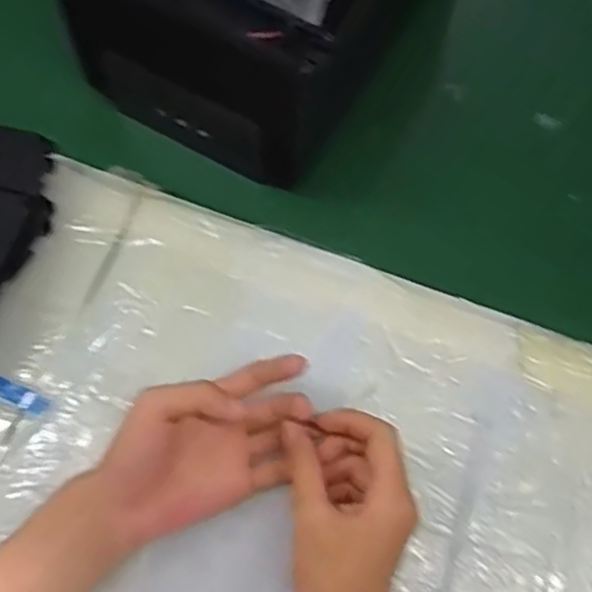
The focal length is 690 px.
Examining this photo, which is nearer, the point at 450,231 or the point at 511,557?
the point at 511,557

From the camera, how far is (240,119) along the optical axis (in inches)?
18.86

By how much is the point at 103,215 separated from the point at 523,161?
1.072 feet

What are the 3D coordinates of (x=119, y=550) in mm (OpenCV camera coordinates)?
(-103, 147, 402)

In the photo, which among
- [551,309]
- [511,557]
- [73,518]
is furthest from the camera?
[551,309]

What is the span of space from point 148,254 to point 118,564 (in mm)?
204

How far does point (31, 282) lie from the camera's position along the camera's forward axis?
18.74 inches

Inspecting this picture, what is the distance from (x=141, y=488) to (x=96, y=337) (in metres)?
0.119

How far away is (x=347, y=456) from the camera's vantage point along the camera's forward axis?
0.422m

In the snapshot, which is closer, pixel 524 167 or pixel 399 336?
pixel 399 336

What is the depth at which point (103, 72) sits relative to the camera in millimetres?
503

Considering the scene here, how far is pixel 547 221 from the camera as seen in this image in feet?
1.766

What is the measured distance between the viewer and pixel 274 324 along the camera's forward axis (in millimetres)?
474

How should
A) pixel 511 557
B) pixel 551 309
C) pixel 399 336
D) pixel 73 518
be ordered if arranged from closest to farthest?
1. pixel 73 518
2. pixel 511 557
3. pixel 399 336
4. pixel 551 309

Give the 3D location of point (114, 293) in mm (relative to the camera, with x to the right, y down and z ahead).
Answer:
(-127, -3, 478)

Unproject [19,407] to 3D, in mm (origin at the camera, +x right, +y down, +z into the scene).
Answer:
(-180, 72, 449)

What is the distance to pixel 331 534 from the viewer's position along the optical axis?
37.3 centimetres

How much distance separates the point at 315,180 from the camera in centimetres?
57.8

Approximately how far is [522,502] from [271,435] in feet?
0.533

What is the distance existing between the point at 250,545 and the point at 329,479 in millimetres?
62

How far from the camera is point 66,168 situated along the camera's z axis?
0.508m

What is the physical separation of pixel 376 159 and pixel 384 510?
0.300 meters

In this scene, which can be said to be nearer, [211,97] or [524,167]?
[211,97]
